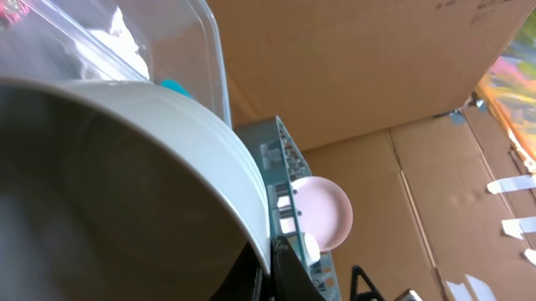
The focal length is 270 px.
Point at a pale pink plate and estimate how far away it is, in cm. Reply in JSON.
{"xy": [321, 199], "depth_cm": 70.5}
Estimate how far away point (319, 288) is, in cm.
90.1
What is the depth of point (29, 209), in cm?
10.9
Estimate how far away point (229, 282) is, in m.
0.062
